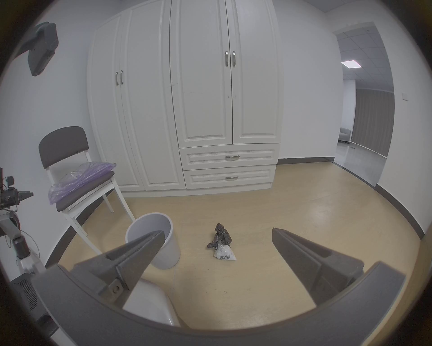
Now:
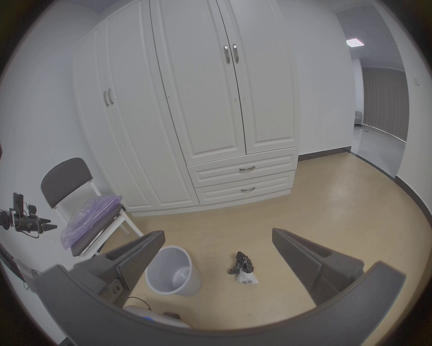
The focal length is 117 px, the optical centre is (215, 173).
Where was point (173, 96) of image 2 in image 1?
[177, 86]
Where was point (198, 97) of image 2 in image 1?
[198, 90]
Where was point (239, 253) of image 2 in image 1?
[218, 224]
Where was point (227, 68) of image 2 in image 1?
[224, 70]
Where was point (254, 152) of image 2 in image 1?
[240, 143]
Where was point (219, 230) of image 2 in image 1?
[201, 212]
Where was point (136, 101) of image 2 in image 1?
[144, 85]
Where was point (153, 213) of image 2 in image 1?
[139, 195]
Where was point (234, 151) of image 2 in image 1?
[222, 140]
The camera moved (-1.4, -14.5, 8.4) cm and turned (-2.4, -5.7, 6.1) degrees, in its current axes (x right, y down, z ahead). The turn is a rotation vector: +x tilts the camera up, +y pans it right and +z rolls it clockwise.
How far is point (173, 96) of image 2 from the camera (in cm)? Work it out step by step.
Match in image 1: (177, 86)
Lens distortion: too large to triangulate
Estimated depth ≈ 55.7 cm
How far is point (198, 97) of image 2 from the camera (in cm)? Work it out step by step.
Match in image 1: (198, 90)
Lens distortion: too large to triangulate
Estimated depth ≈ 56.9 cm
